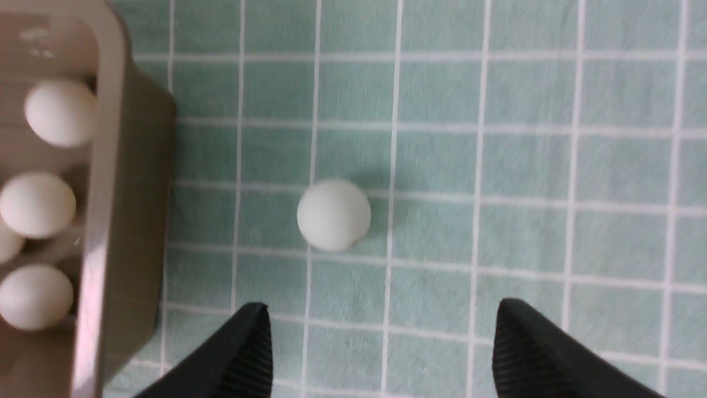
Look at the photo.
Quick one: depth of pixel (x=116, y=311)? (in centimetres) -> ~26.7 centimetres.
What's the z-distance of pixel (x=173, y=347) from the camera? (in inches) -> ~12.5 inches.
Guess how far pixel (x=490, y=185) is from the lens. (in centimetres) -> ~26.9 centimetres.
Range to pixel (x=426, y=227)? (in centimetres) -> ~27.7 centimetres.
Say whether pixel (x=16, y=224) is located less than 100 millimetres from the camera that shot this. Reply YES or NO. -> NO.
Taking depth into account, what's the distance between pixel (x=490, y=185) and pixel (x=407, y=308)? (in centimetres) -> ~8.2 centimetres.
